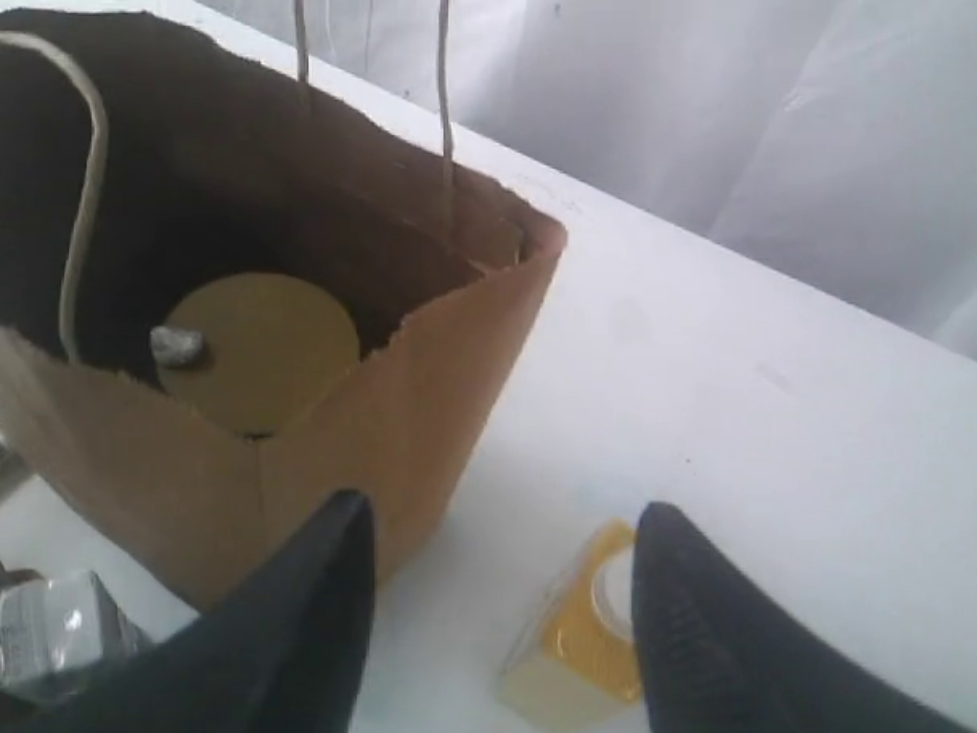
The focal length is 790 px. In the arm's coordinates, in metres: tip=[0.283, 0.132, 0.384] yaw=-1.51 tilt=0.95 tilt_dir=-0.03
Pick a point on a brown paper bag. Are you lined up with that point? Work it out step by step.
Brown paper bag: pixel (404, 404)
Spot straight below the gripper: below the image
Offset right in the image ~ -0.020 m
Offset up in the image ~ 0.106 m
Image right, in the arm's axes = (cos(yaw), sin(yaw)) = (cos(-1.51), sin(-1.51)) = (0.061, -0.998)
Image up, in the arm's axes = (-sin(yaw), cos(yaw)) = (0.998, 0.061)
Move = offset right * image right + offset up * image up = -0.020 * (0.061, -0.998) + 0.106 * (0.998, 0.061) = (0.105, 0.026) m
Target = tip + move = (0.283, 0.132) + (0.105, 0.026) = (0.388, 0.158) m
Distance to move = sqrt(0.105**2 + 0.026**2) = 0.108 m
Lined up (within 0.02 m)? 0.108 >= 0.02, so no
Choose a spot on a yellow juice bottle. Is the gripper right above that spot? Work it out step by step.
Yellow juice bottle: pixel (571, 645)
Spot straight below the gripper: below the image
Offset right in the image ~ 0.066 m
Offset up in the image ~ 0.051 m
Image right, in the arm's axes = (cos(yaw), sin(yaw)) = (cos(-1.51), sin(-1.51)) = (0.061, -0.998)
Image up, in the arm's axes = (-sin(yaw), cos(yaw)) = (0.998, 0.061)
Move = offset right * image right + offset up * image up = 0.066 * (0.061, -0.998) + 0.051 * (0.998, 0.061) = (0.055, -0.063) m
Target = tip + move = (0.283, 0.132) + (0.055, -0.063) = (0.338, 0.069) m
Distance to move = sqrt(0.055**2 + (-0.063)**2) = 0.084 m
Lined up (within 0.02 m)? 0.084 >= 0.02, so no
